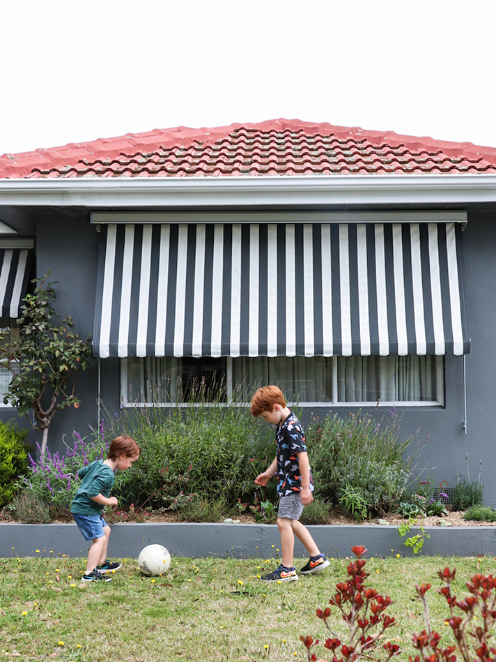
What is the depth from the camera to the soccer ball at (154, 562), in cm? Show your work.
Opposite edges: (137, 560), (171, 560)
Actual size across the line of sight ~ 28.3 cm
Apparent size = 171 - 137 = 34 px
Focal length ~ 590 px
Depth = focal length * actual size / apparent size = 590 * 28.3 / 34 = 491.1 cm
